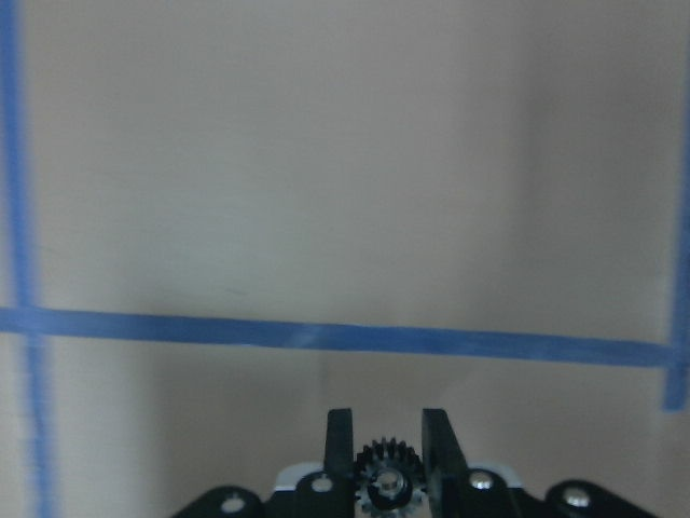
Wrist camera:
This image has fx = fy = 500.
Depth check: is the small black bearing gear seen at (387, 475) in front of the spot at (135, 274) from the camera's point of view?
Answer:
Yes
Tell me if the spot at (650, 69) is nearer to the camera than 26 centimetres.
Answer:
Yes
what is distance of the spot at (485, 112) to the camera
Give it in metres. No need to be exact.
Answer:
0.18 metres
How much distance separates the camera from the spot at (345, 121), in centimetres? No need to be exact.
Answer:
18 centimetres
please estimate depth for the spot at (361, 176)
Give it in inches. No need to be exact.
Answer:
7 inches
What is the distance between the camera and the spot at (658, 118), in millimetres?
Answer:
183 millimetres
